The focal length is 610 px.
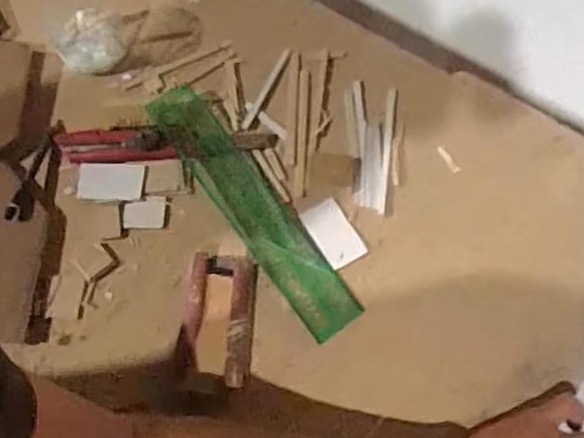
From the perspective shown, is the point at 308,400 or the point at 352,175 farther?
the point at 352,175

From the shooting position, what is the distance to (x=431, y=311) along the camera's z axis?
1.561ft

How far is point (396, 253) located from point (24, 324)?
299mm

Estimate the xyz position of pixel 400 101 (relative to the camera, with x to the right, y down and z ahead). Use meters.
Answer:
(0.094, -0.103, 0.538)

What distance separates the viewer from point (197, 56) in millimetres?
545

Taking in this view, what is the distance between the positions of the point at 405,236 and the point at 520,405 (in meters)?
0.148

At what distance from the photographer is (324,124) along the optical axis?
0.529 meters

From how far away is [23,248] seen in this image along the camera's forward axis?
0.484 metres

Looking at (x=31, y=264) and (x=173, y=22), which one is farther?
(x=173, y=22)

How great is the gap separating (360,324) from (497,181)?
16.8cm

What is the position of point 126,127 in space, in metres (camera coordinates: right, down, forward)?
(-0.143, -0.079, 0.516)

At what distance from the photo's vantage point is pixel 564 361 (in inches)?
18.44

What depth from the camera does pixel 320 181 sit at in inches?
20.02

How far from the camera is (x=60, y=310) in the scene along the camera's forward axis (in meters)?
0.472

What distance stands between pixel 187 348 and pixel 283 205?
143 mm

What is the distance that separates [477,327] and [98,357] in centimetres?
29.2

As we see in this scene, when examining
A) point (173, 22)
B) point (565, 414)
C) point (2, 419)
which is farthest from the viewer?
point (173, 22)

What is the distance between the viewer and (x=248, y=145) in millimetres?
520

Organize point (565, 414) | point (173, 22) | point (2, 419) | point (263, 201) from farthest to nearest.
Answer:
point (173, 22) > point (263, 201) > point (565, 414) > point (2, 419)

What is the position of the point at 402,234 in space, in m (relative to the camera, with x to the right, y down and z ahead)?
(0.088, 0.012, 0.497)

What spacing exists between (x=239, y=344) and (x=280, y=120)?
199mm

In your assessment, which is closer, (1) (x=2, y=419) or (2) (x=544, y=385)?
(1) (x=2, y=419)

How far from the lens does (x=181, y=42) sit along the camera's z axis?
1.820 feet
